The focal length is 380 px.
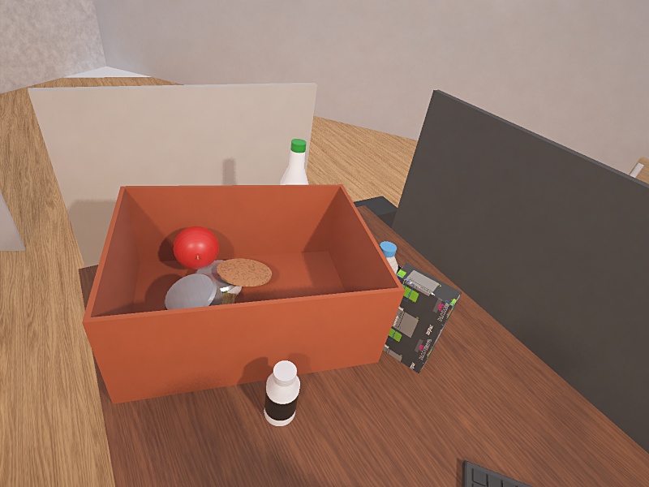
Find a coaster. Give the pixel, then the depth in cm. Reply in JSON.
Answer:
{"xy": [244, 272], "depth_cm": 68.9}

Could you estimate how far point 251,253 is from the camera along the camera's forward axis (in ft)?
2.61

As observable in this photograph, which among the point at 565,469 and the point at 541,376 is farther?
the point at 541,376

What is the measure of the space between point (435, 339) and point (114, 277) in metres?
0.48

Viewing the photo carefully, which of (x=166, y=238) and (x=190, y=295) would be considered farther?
(x=166, y=238)

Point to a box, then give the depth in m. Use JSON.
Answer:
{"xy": [419, 316], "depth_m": 0.572}

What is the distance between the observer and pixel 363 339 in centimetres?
58.1

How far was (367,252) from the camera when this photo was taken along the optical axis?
634mm

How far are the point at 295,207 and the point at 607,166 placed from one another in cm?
57.1

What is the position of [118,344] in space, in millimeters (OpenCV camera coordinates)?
(-247, 121, 451)

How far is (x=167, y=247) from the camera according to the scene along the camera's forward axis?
2.397 ft

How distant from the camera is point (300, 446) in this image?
0.51m

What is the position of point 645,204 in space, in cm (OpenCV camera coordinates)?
(53.4, -6.4, 62.6)

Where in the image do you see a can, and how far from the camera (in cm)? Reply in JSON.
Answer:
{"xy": [193, 292], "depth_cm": 58.6}

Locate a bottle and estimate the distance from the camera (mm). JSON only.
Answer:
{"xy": [281, 394], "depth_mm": 483}

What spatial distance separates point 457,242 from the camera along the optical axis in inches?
38.49

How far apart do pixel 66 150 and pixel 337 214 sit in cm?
65.5

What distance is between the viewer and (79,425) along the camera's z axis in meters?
1.32

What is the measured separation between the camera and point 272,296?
0.71m

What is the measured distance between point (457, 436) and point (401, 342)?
15.3 cm
